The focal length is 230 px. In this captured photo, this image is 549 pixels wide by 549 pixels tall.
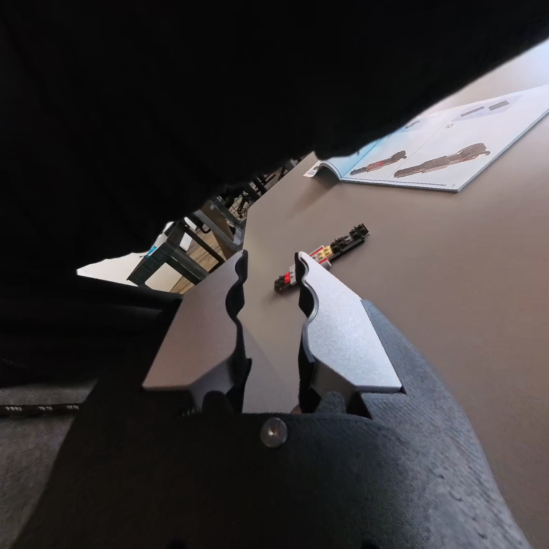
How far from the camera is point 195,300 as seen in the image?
0.093 meters

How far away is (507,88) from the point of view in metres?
0.237

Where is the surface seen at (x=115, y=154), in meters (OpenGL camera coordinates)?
(-0.047, 0.035, -0.068)

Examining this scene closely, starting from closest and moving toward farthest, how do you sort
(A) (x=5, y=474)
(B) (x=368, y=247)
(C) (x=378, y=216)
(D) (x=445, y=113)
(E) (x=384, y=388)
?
(E) (x=384, y=388) → (A) (x=5, y=474) → (B) (x=368, y=247) → (C) (x=378, y=216) → (D) (x=445, y=113)

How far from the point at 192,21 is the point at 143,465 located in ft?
0.285

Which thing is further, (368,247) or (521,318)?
(368,247)

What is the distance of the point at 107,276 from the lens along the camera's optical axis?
7.905ft

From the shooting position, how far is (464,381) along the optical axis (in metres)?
0.116

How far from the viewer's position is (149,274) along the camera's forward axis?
5.787 ft

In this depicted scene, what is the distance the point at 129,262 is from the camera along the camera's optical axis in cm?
268.2

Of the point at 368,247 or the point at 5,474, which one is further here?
the point at 368,247

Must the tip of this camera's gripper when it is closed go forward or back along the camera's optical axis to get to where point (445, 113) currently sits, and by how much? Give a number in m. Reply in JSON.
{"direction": "forward", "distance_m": 0.135}

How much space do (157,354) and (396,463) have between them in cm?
6.7

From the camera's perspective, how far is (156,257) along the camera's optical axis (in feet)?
5.552

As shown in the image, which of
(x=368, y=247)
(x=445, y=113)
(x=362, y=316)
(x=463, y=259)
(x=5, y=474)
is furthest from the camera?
(x=445, y=113)

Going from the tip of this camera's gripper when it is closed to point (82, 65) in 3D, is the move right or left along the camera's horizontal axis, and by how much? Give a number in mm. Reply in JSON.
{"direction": "left", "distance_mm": 42}

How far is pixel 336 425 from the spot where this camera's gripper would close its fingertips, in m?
0.113

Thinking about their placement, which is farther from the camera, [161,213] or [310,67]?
[161,213]

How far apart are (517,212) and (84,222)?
0.789 ft

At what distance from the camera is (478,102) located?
10.01 inches

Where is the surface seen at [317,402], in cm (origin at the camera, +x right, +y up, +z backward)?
(2.9, -8.8, -15.8)

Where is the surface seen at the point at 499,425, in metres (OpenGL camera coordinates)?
(0.097, -0.065, -0.099)

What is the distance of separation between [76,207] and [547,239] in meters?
0.229

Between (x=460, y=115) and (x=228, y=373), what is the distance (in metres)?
0.362

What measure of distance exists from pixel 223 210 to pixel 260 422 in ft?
8.677

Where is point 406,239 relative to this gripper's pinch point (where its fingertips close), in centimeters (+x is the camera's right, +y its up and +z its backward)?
(11.7, 1.6, -4.8)

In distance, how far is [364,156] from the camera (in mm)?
361
